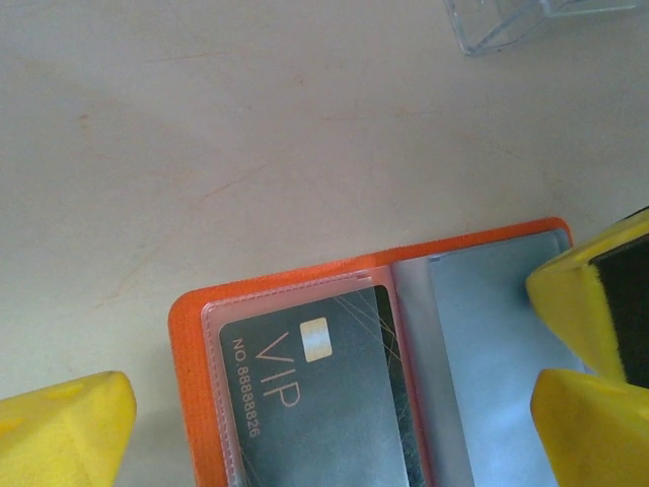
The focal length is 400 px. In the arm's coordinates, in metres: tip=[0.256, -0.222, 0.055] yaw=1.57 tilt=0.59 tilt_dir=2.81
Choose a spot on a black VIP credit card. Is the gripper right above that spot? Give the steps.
Black VIP credit card: at (303, 396)
Where the gripper would land: (320, 377)
Offset right in the picture ~ -0.005 m
Offset up in the picture ~ -0.004 m
Picture right, in the arm's axes = (cos(yaw), sin(yaw)) = (cos(1.57), sin(1.57)) = (0.001, 1.000)
Picture up, in the arm's axes = (-sin(yaw), cos(yaw)) = (-1.000, 0.001)
Move = offset right * picture right + offset up * picture up = -0.005 * (0.001, 1.000) + (-0.004) * (-1.000, 0.001) = (0.004, -0.005) m
New position = tip + move = (0.256, -0.222) + (0.004, -0.005) = (0.260, -0.227) m
Length of the move = sqrt(0.004**2 + (-0.005)**2) = 0.006 m
Lined up (within 0.02 m)? 0.006 < 0.02, so yes
